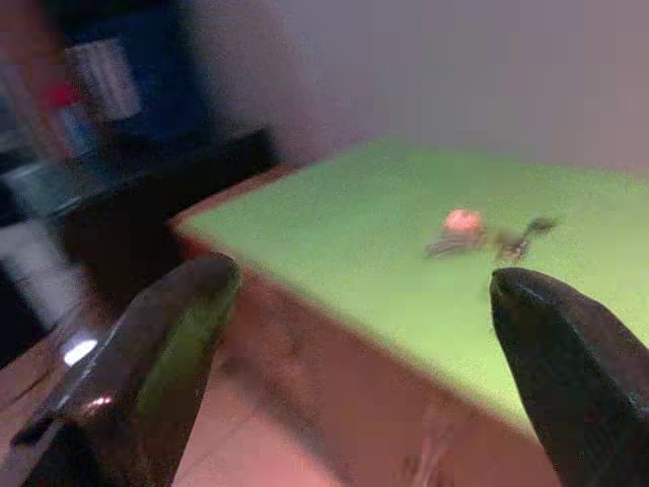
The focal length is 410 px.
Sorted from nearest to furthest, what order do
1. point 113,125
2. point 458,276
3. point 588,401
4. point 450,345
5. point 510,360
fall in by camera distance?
point 588,401 < point 510,360 < point 450,345 < point 458,276 < point 113,125

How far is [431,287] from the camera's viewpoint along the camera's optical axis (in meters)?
0.407

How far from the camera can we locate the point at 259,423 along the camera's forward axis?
0.888 meters

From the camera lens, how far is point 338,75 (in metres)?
0.810

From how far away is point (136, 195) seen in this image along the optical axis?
832 mm

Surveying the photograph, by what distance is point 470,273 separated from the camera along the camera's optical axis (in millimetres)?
419

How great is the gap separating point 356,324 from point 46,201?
2.414 ft

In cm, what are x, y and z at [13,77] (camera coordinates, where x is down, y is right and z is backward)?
(-37.3, -70.0, -91.2)

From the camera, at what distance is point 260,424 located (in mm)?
885

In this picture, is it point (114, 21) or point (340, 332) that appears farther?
point (114, 21)

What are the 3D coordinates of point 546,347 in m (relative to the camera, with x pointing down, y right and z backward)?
(0.019, 0.041, -0.077)

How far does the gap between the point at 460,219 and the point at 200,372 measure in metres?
0.431

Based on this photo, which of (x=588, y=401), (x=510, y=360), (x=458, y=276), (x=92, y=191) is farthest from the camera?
(x=92, y=191)

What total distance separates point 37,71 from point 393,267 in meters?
0.976

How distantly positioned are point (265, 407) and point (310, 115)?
2.138 ft

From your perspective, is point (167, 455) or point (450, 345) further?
point (450, 345)

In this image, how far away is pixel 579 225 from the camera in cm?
46.4

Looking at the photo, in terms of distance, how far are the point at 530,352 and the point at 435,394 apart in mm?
300

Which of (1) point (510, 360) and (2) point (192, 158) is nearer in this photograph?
(1) point (510, 360)

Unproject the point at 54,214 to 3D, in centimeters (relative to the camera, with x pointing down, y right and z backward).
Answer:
(-5.8, -51.3, -76.7)

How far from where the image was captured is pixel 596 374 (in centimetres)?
6.3

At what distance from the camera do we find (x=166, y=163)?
0.873 meters

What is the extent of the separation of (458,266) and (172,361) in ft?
1.300
